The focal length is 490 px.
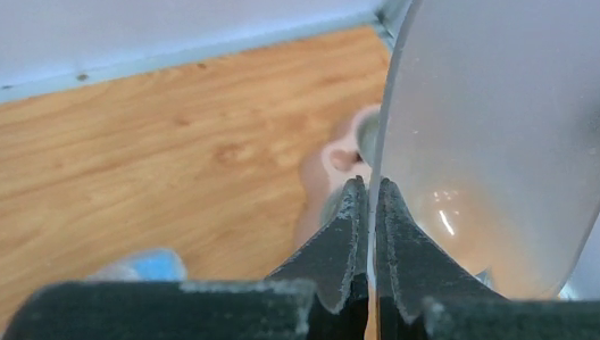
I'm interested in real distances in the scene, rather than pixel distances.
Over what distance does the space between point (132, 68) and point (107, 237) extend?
23.6cm

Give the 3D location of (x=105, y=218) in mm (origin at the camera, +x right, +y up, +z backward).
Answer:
(-213, -53, -591)

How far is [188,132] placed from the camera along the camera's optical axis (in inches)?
26.47

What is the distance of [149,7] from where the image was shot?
63.5 cm

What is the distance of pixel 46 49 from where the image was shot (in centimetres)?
61.8

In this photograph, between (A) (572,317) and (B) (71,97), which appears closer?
(A) (572,317)

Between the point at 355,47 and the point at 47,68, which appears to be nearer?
the point at 47,68

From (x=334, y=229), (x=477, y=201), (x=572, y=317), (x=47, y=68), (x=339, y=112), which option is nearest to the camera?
(x=572, y=317)

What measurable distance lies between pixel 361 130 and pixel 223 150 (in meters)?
0.193

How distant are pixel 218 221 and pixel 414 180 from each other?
0.506 metres

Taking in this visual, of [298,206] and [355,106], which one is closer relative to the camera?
[298,206]

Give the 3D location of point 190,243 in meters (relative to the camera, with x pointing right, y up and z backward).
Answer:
(-0.124, -0.085, -0.606)

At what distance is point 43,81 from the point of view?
0.647 m

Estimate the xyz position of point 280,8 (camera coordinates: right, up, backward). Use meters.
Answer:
(-0.030, 0.253, -0.768)

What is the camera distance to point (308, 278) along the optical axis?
3.23 inches

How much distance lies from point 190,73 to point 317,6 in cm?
24.8

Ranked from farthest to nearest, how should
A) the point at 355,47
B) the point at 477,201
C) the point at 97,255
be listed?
the point at 355,47, the point at 97,255, the point at 477,201

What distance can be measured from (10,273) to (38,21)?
0.267m

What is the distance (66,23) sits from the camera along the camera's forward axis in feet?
1.957

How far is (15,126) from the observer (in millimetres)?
609

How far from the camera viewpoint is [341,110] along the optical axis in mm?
771

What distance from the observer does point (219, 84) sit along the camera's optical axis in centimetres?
72.3

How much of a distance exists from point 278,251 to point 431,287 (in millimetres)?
560
